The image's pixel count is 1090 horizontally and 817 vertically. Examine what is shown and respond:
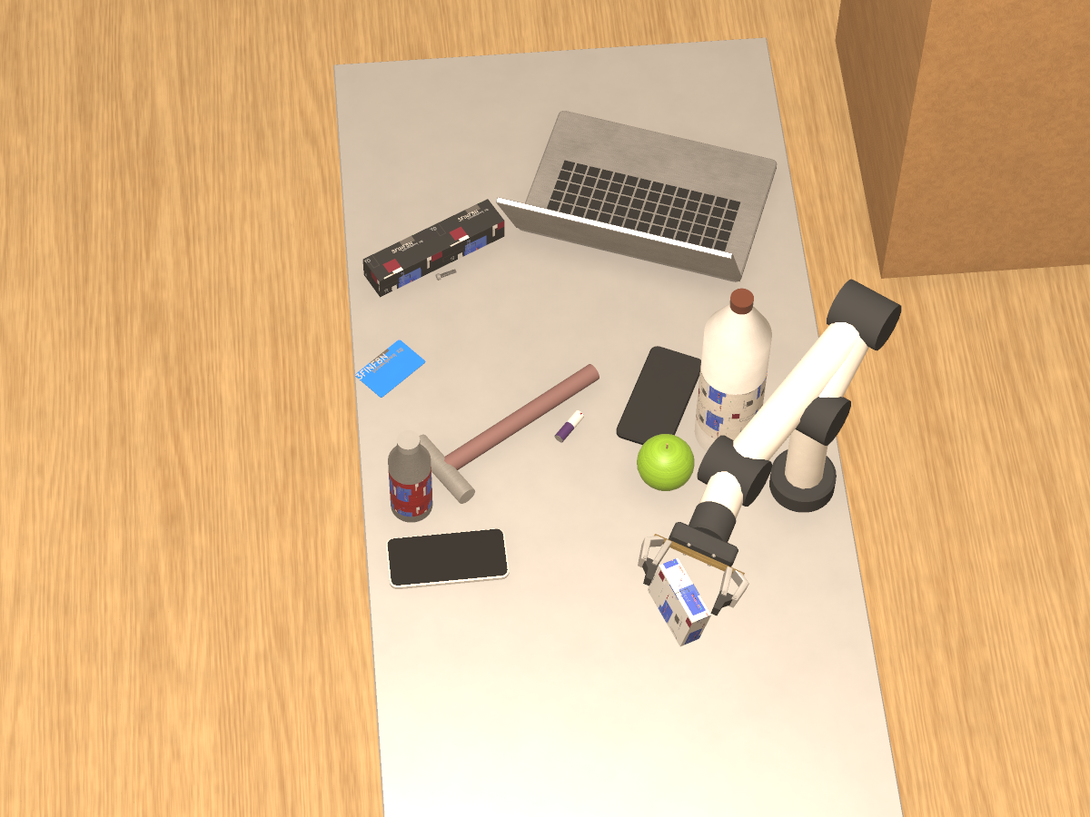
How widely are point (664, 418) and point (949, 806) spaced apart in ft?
3.176

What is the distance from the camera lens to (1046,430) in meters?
4.905

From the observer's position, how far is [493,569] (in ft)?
12.444

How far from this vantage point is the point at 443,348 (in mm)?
3999

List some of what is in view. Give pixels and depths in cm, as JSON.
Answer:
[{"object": "card", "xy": [390, 369], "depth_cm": 397.7}, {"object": "phone", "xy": [659, 395], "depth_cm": 394.9}]

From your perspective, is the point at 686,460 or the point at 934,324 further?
the point at 934,324

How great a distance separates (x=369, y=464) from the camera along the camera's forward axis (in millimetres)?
3891

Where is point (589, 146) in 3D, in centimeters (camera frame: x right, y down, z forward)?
(6.4, -38.1, 418.4)

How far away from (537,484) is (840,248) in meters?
1.403

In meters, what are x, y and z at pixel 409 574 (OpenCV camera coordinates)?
(-0.179, 0.218, 3.788)

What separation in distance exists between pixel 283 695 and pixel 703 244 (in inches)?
42.49

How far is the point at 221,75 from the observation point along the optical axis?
17.453 ft

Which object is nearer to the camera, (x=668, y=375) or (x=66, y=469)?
(x=668, y=375)

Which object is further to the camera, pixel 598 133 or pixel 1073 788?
pixel 1073 788

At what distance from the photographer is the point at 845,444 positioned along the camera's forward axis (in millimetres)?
4885

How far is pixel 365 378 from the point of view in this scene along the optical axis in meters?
3.968

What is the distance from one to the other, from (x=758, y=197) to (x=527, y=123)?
0.362 m

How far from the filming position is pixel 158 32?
17.640ft
